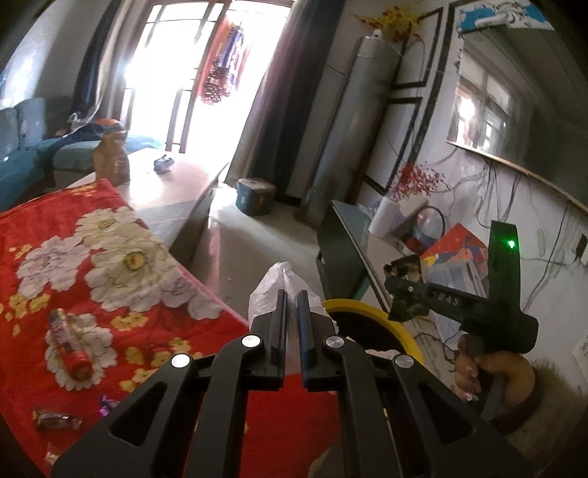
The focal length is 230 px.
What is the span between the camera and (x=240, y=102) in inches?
90.33

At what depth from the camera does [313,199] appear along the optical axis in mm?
1892

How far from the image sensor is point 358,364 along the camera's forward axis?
0.063 m

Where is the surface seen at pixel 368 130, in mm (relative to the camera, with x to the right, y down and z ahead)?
(622, -916, 1636)

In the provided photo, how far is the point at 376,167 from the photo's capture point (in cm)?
168.5

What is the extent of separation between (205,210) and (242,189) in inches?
21.98

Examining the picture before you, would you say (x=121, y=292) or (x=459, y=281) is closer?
(x=121, y=292)

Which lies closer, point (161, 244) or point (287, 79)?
point (161, 244)

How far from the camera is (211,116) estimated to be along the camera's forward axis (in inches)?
92.26

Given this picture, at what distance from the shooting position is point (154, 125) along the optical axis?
1.926m

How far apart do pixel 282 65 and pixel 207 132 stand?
4.168 feet

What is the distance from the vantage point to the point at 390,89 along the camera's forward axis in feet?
4.960

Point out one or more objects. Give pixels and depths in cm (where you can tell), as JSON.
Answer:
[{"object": "blue storage box", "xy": [255, 197], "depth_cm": 176.6}, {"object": "red floral blanket", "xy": [110, 257], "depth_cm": 26.7}, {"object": "brown paper bag", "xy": [110, 162], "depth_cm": 67.8}, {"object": "long low table", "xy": [176, 184], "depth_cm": 95.7}, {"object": "thin white plastic bag", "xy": [274, 291]}, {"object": "yellow-rimmed bin", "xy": [368, 307], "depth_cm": 46.7}]

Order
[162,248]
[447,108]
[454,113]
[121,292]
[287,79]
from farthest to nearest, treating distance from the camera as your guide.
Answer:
[287,79]
[447,108]
[454,113]
[162,248]
[121,292]

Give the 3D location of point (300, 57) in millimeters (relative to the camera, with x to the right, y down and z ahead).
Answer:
(58, -1546, 1439)

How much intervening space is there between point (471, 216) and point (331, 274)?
29.60 inches

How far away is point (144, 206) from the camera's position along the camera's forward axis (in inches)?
27.66

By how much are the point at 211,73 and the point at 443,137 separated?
2.621 m
